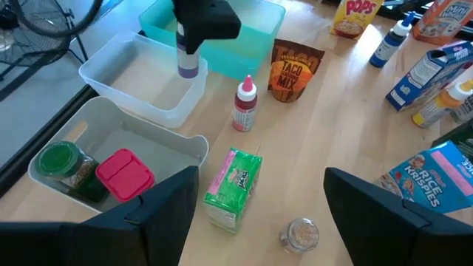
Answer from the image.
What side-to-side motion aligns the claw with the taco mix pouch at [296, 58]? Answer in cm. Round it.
8 right
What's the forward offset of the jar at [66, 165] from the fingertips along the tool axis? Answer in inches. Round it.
5
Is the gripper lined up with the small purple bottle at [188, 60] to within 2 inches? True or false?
false
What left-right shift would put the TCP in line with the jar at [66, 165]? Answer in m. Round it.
0.20 left
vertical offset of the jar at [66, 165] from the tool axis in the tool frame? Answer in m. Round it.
0.07 down
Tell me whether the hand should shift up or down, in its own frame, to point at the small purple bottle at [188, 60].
up
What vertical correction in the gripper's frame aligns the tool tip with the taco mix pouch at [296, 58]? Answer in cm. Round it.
4 up
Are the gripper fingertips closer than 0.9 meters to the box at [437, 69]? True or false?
true
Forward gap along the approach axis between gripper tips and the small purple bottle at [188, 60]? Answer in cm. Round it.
29
